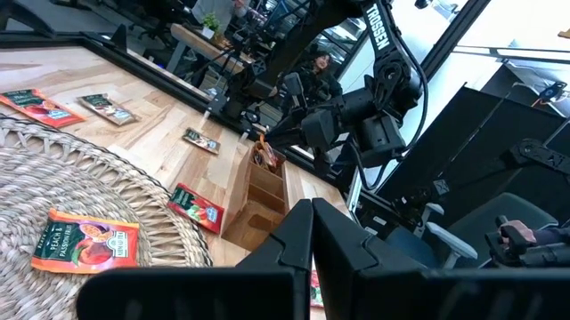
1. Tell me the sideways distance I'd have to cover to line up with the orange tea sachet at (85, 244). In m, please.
Left by 0.182m
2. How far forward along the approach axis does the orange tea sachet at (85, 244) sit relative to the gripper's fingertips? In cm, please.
10.7cm
